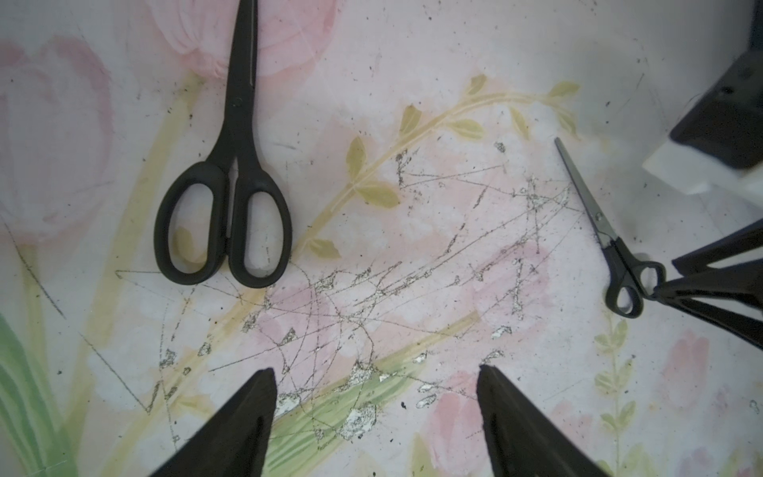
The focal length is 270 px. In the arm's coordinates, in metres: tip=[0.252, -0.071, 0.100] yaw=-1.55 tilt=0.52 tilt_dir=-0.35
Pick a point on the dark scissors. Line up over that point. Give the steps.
Dark scissors: pixel (234, 146)
Where the gripper would land: (350, 316)
Error right in the picture ≈ -0.068 m
Error up in the picture ≈ 0.097 m
Picture right, in the arm's axes = (cos(yaw), sin(yaw)) = (cos(-1.55), sin(-1.55)) = (0.021, -1.000)
Picture up, in the arm's axes = (-sin(yaw), cos(yaw)) = (1.000, 0.021)
Move = error right * picture right + error up * picture up = -0.068 * (0.021, -1.000) + 0.097 * (1.000, 0.021) = (0.096, 0.070) m
Goal = tip + move = (0.252, -0.071) + (0.096, 0.070) = (0.348, -0.001) m
Distance to move = sqrt(0.096^2 + 0.070^2) = 0.119 m
Lined up to begin with (within 0.02 m)? 0.119 >= 0.02, so no
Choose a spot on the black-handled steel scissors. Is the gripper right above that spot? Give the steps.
Black-handled steel scissors: pixel (626, 267)
Where the gripper would land: (350, 316)
Error right in the picture ≈ 0.223 m
Error up in the picture ≈ 0.024 m
Picture right, in the arm's axes = (cos(yaw), sin(yaw)) = (cos(-1.55), sin(-1.55)) = (0.021, -1.000)
Picture up, in the arm's axes = (-sin(yaw), cos(yaw)) = (1.000, 0.021)
Move = error right * picture right + error up * picture up = 0.223 * (0.021, -1.000) + 0.024 * (1.000, 0.021) = (0.029, -0.222) m
Goal = tip + move = (0.252, -0.071) + (0.029, -0.222) = (0.281, -0.293) m
Distance to move = sqrt(0.029^2 + (-0.222)^2) = 0.224 m
Lined up (within 0.02 m)? 0.224 >= 0.02, so no
